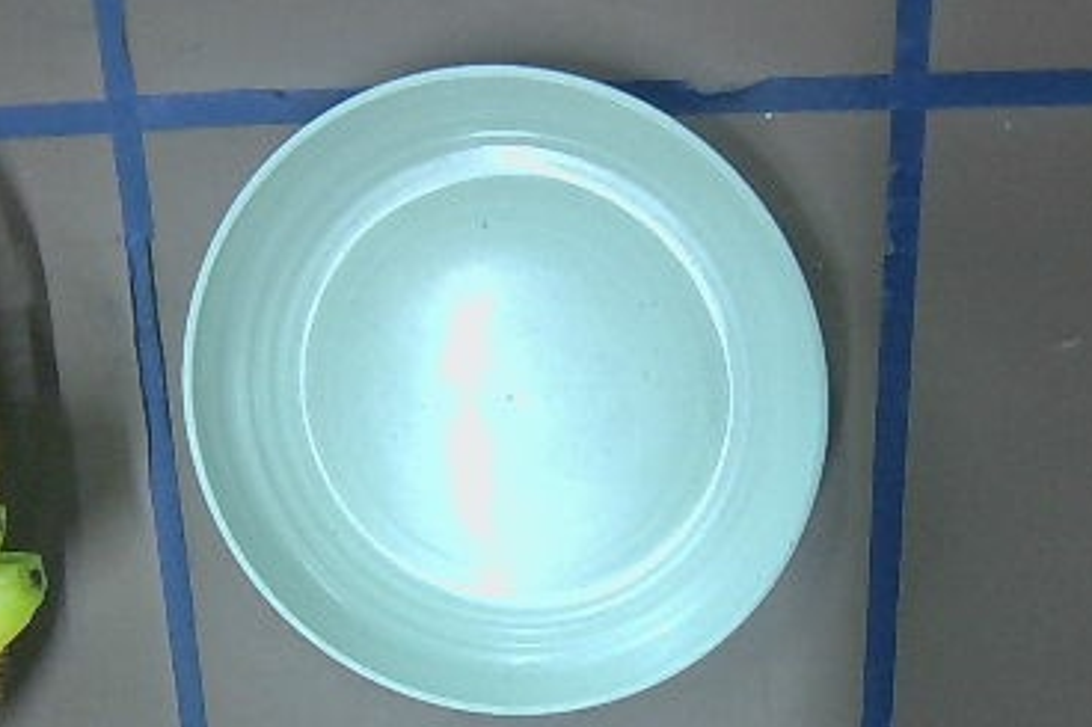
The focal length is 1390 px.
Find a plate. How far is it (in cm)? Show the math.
Pixel: (508, 369)
Edge pixels: (505, 66), (505, 713)
Size in the image = 713 - 66 = 647 px
True size: about 20.1 cm
Distance = focal length * true size / size in the image = 1390 * 20.1 / 647 = 43.2 cm
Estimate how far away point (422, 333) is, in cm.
43.3
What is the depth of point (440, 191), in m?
0.416
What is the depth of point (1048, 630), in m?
0.447
